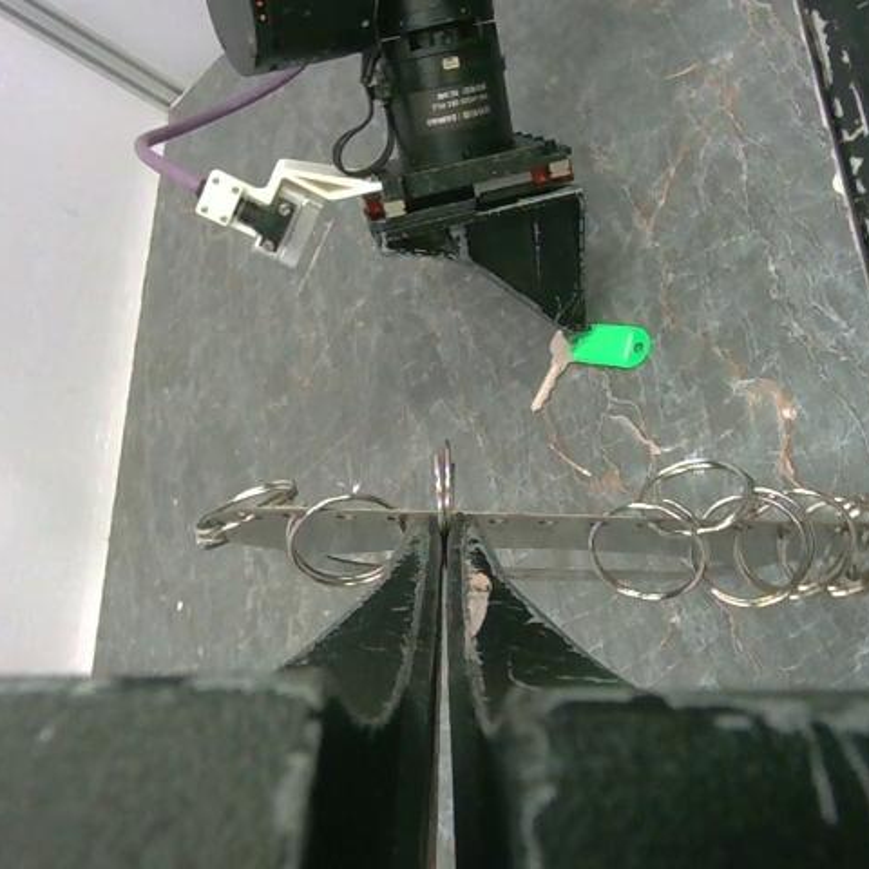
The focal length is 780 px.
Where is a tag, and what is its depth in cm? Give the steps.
Position in the image: (611, 344)
Opposite edges: (572, 345), (649, 345)
Span in the image = 649 - 572 = 77 px
True span ~ 4.3 cm
Distance from the camera = focal length * true span / span in the image = 780 * 4.3 / 77 = 43.6 cm
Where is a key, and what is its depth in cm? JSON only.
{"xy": [563, 361], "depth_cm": 43.8}
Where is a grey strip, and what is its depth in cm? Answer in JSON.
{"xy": [114, 67], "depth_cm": 94.4}
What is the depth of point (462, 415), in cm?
48.1
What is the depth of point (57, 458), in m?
0.787
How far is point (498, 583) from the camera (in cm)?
11.0
